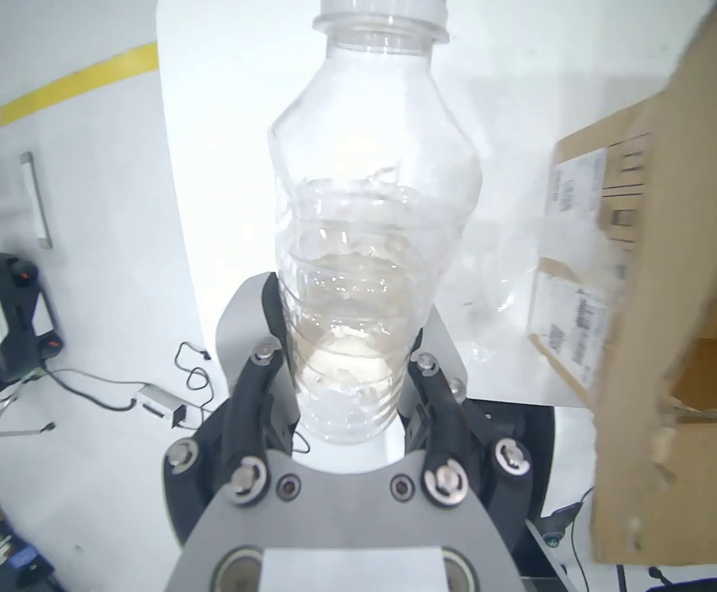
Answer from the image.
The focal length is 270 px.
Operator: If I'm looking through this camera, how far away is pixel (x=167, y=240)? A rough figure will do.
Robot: 44 inches
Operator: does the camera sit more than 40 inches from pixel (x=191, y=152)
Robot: no
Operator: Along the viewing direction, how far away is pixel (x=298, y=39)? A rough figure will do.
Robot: 12 inches
